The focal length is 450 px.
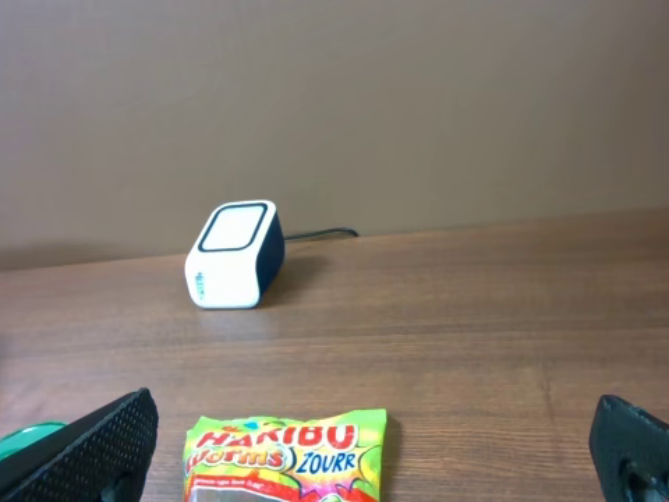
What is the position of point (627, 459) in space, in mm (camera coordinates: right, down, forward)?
(53, 38, 77)

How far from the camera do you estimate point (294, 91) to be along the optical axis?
572 mm

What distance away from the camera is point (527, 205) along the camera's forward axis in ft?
1.902

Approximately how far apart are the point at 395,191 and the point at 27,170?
544mm

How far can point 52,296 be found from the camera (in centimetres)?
66.5

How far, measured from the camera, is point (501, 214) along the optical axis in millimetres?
593

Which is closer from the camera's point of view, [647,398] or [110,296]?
[647,398]

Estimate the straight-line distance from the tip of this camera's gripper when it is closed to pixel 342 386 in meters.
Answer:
0.294

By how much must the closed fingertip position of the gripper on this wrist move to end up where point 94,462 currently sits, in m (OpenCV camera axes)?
(-0.048, 0.001, -0.016)

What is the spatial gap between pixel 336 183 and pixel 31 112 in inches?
17.04

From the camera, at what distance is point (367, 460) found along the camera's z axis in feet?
0.914

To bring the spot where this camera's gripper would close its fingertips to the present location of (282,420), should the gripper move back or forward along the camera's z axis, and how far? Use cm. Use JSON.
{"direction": "forward", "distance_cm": 23.7}

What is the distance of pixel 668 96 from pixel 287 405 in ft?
1.750

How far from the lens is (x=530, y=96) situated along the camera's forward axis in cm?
51.8

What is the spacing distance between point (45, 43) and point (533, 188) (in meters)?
0.653

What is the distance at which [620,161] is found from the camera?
53.1 centimetres

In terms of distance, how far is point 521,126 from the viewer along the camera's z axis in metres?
0.535

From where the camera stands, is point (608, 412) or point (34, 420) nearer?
point (608, 412)

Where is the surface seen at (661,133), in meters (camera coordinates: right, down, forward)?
(0.392, -0.142, 0.506)

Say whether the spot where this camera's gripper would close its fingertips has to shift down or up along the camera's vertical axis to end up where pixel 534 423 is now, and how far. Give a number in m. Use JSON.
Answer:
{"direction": "down", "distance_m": 0.085}

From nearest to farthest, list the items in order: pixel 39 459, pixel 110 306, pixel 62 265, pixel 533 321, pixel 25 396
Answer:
1. pixel 39 459
2. pixel 533 321
3. pixel 25 396
4. pixel 110 306
5. pixel 62 265

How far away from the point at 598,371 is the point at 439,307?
0.521ft

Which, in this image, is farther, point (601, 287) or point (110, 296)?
point (110, 296)

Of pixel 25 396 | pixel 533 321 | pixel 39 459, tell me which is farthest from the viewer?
pixel 25 396

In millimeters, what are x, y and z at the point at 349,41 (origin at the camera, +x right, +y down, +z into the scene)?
(18, -247, 530)

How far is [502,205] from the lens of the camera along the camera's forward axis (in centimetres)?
58.7
